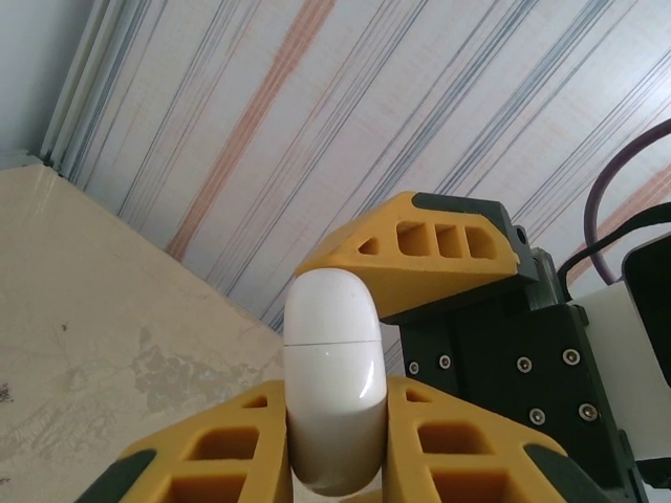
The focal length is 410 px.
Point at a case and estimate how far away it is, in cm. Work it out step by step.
Position in the image: (333, 378)
Edges: (285, 384), (385, 379)
Span in the image = √((385 - 285)² + (384 - 379)²) = 100 px
Physical span ≈ 1.9 cm
Distance from the camera = focal length × physical span / span in the image = 410 × 1.9 / 100 = 7.8 cm
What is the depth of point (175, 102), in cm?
63.7
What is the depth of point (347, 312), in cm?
8.0
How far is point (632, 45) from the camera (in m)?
0.513
